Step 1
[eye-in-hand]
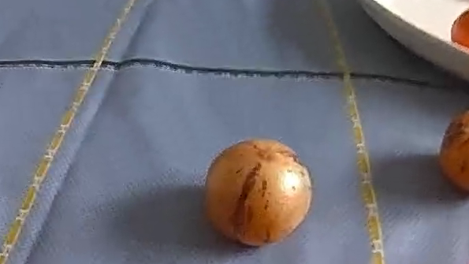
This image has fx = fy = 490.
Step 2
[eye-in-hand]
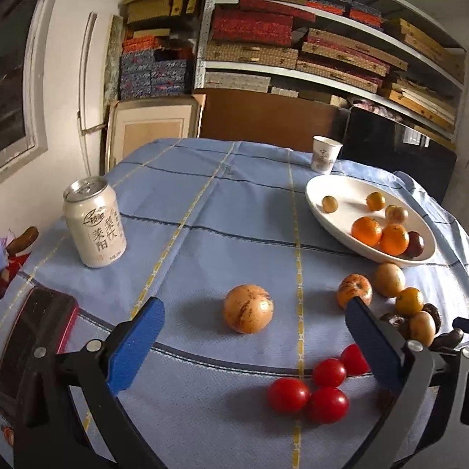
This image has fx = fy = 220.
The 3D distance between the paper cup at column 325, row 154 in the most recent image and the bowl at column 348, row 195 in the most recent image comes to 13.7 centimetres.
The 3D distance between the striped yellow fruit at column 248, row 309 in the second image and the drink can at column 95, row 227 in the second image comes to 16.9 centimetres.
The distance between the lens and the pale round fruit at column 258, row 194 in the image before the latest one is 18.3 centimetres.
